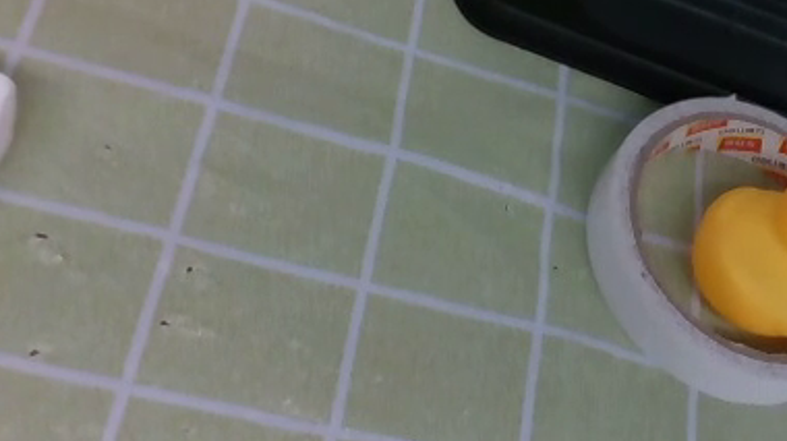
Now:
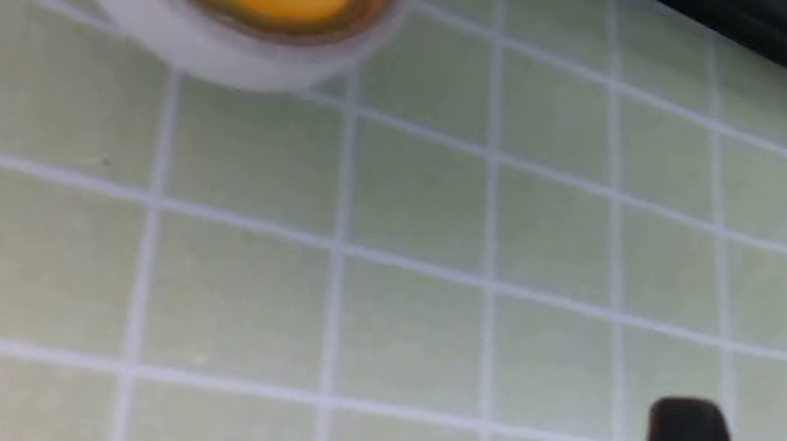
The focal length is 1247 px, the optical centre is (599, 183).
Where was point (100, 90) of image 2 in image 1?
[638, 415]
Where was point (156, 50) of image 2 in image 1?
[677, 376]
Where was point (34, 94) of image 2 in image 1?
[589, 424]
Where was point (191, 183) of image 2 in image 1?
out of view
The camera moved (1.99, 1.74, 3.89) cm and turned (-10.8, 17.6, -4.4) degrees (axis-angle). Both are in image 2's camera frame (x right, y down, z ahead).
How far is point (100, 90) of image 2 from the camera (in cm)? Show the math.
In image 1: (638, 415)
Lens distortion: small
With the camera's turn undone = (638, 415) rotated by (10.8, -17.6, 4.4) degrees = (238, 167)
Disparity in x = 238 − 100 = 138 px
Pixels from centre = 238 − 599 = -361 px
Depth = (focal length × move right − pixels from centre × move ahead) / disparity = (1247 × 1.99 − (-361) × 3.89) / 138 = (2481.53 − (-1404.29)) / 138 = 3885.82 / 138 = 28.2 cm
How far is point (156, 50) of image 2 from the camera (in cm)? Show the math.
In image 1: (677, 376)
Lens distortion: small
With the camera's turn undone = (677, 376) rotated by (10.8, -17.6, 4.4) degrees = (282, 130)
Disparity in x = 282 − 156 = 126 px
Pixels from centre = 282 − 599 = -317 px
Depth = (focal length × move right − pixels from centre × move ahead) / disparity = (1247 × 1.99 − (-317) × 3.89) / 126 = (2481.53 − (-1233.13)) / 126 = 3714.66 / 126 = 29.5 cm
